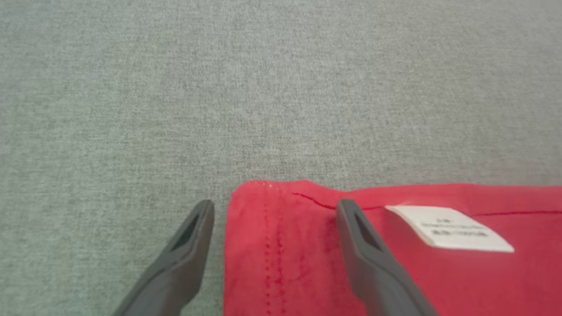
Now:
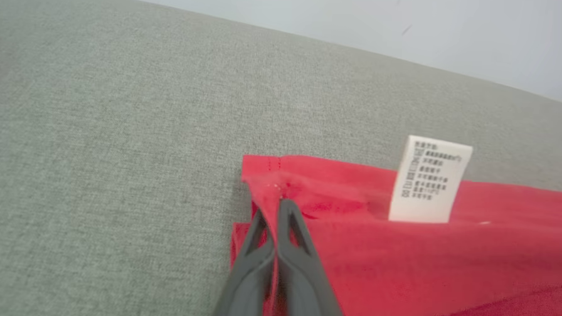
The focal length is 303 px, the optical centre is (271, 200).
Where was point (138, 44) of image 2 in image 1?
[11, 59]
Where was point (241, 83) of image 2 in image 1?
[198, 114]
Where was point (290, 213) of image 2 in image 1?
moved
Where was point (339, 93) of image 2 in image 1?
[360, 91]
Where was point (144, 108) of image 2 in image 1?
[38, 236]
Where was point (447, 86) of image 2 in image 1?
[510, 21]
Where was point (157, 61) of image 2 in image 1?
[46, 97]
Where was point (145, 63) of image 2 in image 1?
[25, 111]
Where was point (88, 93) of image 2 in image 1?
out of view
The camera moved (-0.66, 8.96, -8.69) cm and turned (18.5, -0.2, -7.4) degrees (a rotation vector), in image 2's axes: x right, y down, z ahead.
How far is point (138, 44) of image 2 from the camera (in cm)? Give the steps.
Match in image 1: (11, 59)
Lens distortion: too large to triangulate
Depth by eye ≈ 23.4 cm
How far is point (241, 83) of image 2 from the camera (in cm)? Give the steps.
Match in image 1: (198, 114)
Lens distortion: small
Corrected for the turn = (198, 114) rotated by (-18.5, 0.2, 7.4) degrees = (207, 206)
Disparity in y = 206 - 83 = 123 px
Pixels from centre = 206 - 200 = 6 px
Depth = (focal length × move down - pixels from centre × move ahead) / disparity = (303 × 8.96 - 6 × (-8.69)) / 123 = (2714.88 - (-52.14)) / 123 = 2767.02 / 123 = 22.5 cm
